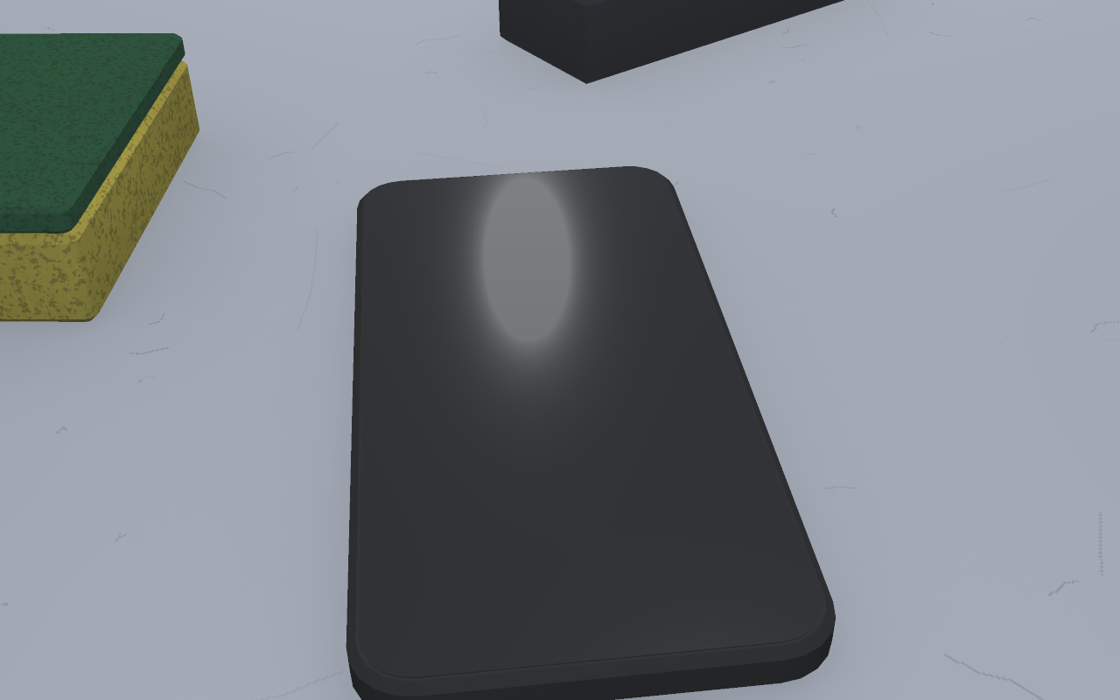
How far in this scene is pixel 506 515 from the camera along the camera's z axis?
0.694ft

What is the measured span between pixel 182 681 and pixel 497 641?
4.8 centimetres

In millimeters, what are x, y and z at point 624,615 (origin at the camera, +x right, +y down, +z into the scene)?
(10, 40, 194)

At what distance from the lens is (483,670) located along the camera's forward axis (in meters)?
0.19

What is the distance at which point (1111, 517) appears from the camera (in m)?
0.22

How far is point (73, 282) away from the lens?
26.5cm

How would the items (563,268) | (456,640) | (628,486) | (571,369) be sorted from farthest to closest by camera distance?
(563,268)
(571,369)
(628,486)
(456,640)

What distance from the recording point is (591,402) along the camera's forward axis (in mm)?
235

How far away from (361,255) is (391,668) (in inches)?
4.50

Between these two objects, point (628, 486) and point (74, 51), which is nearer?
point (628, 486)

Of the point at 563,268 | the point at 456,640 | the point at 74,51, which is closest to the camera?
the point at 456,640

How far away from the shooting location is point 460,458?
0.22 metres

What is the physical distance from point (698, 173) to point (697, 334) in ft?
0.27

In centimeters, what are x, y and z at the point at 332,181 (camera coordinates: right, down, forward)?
(-5.6, -4.2, 32.1)

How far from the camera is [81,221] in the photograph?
265 mm

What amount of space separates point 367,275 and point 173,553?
3.04 inches

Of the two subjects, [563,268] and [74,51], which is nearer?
[563,268]

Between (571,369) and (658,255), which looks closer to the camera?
(571,369)

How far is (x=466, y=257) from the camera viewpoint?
0.906 feet

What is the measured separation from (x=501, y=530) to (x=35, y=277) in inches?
4.73

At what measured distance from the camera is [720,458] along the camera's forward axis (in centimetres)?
22.2

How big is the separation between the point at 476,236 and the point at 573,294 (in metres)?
0.03

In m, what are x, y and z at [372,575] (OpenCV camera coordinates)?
(-0.029, 0.035, 0.201)
